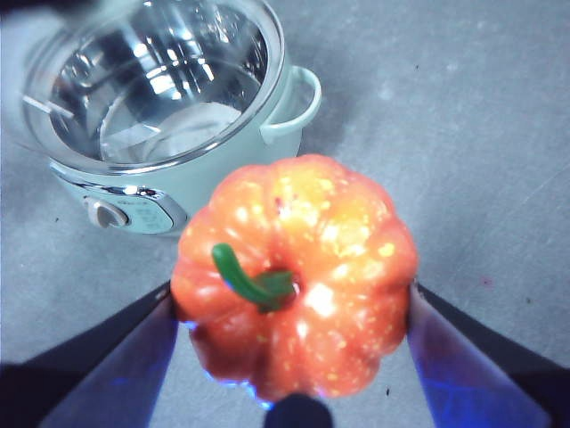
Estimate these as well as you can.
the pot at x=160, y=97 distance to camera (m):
0.485
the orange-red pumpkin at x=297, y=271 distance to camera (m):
0.109
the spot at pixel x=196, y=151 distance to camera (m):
0.307
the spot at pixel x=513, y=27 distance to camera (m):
0.514
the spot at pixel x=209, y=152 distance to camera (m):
0.310
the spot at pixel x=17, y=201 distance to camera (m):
0.480
